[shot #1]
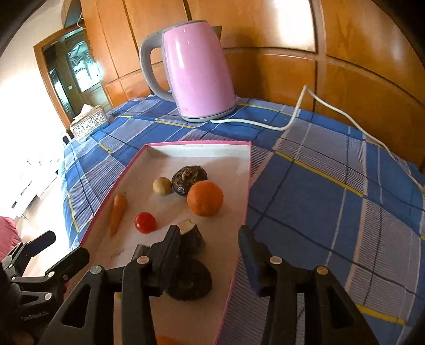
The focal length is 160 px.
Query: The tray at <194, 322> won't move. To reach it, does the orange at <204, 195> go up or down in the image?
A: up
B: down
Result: B
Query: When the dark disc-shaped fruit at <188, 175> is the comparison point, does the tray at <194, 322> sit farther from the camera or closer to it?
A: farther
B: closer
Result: B
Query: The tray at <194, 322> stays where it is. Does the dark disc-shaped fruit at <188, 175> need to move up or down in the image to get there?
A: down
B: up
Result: A
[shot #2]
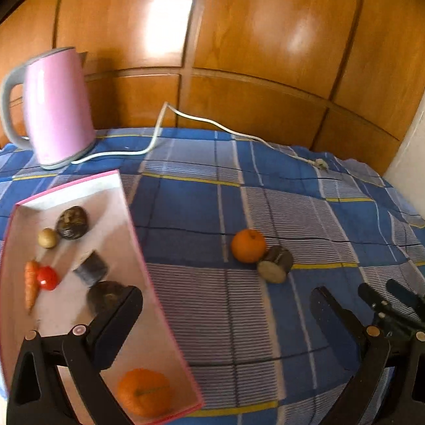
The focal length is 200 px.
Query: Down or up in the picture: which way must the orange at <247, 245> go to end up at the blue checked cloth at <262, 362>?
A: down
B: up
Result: A
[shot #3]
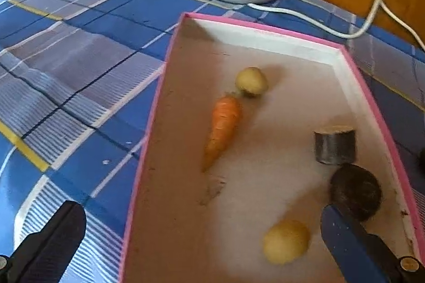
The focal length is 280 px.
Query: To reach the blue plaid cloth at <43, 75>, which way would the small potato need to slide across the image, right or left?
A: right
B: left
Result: B
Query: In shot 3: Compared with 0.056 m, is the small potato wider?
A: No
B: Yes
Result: A
